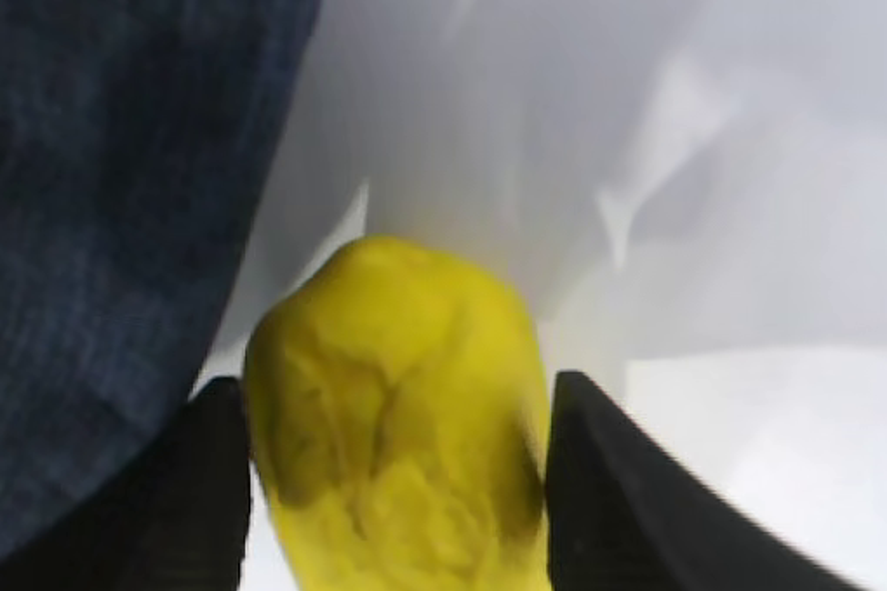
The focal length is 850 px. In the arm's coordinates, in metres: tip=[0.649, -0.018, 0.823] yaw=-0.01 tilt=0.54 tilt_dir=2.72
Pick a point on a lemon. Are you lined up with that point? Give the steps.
Lemon: at (397, 461)
Where the gripper would land: (392, 433)
Offset right in the image: about 0.003 m
Offset up in the image: about -0.002 m
Image right, in the arm's axes = (cos(yaw), sin(yaw)) = (cos(-0.01), sin(-0.01)) = (1.000, -0.010)
Image up, in the arm's axes = (-sin(yaw), cos(yaw)) = (0.010, 1.000)
Move = offset right * image right + offset up * image up = 0.003 * (1.000, -0.010) + (-0.002) * (0.010, 1.000) = (0.003, -0.002) m
Target = tip + move = (0.649, -0.018) + (0.003, -0.002) = (0.652, -0.020) m
Length of the move = sqrt(0.003^2 + (-0.002)^2) = 0.004 m
Lined up (within 0.02 m)? 0.004 < 0.02, so yes
